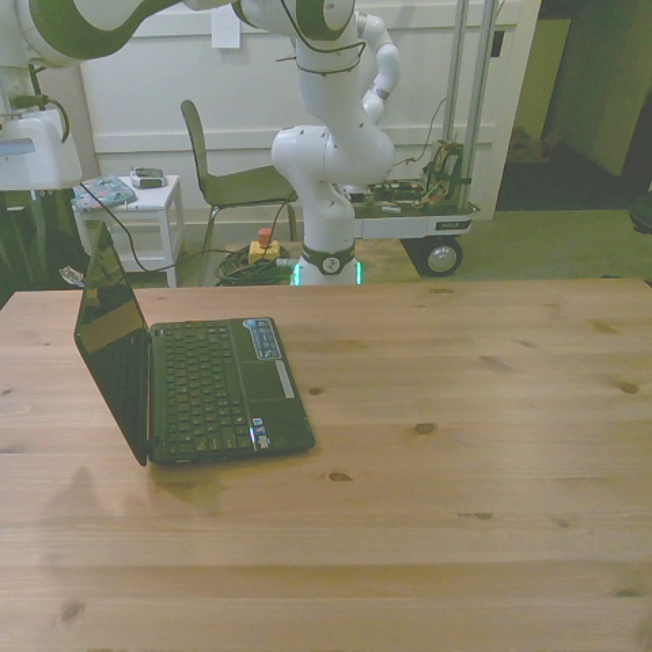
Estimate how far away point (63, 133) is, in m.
0.561
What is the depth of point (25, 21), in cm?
55.8
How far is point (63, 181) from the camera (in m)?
0.573
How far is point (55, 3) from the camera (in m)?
0.507
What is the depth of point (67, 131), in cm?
57.1
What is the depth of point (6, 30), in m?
0.555
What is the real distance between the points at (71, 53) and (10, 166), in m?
0.140
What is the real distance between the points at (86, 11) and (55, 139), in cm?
12.6
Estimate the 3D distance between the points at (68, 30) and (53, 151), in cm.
11.6
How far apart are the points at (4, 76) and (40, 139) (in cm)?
7.8
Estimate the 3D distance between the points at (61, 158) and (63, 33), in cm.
11.9
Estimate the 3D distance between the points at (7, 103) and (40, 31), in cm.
8.1
